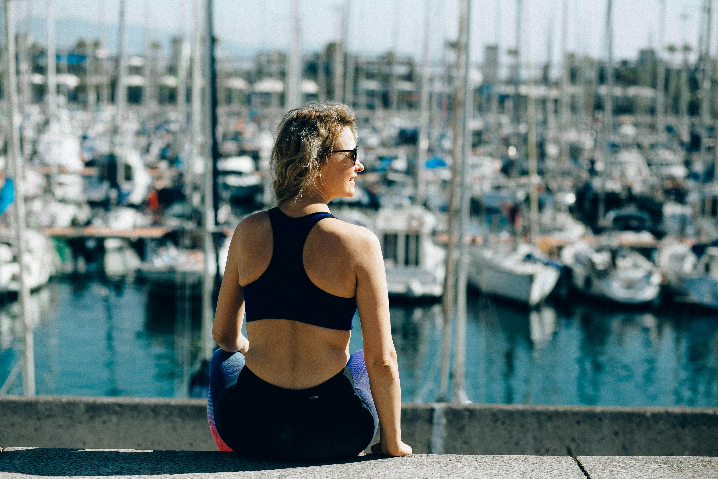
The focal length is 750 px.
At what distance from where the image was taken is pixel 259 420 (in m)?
2.55

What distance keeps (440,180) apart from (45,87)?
4550cm

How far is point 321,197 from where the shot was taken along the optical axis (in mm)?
2576

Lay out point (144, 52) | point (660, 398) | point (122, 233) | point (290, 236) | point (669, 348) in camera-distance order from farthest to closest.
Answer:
point (144, 52) → point (122, 233) → point (669, 348) → point (660, 398) → point (290, 236)

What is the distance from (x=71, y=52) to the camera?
6775 cm

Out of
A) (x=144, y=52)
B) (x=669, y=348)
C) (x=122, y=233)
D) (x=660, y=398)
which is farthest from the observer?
(x=144, y=52)

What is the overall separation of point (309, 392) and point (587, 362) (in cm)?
1741

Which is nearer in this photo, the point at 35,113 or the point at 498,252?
the point at 498,252

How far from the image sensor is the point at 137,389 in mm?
16125

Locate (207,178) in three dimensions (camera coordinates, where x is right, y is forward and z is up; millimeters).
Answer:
(-2397, 11781, 964)

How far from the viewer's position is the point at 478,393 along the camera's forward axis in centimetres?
1609

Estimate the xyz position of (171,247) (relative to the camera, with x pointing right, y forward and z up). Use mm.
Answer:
(-6102, 24188, -264)

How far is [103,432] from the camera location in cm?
393

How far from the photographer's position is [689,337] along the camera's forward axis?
20766 millimetres

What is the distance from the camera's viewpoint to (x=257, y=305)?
249 cm

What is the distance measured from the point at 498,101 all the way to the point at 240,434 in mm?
75890

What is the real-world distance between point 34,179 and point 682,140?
132ft

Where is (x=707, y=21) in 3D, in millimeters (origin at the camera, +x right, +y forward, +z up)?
(12361, 26438, 7718)

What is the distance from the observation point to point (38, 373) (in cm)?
1684

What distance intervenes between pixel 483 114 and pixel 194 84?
48.1 meters

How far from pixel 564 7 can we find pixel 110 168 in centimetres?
2213

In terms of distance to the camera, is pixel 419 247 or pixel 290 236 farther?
pixel 419 247
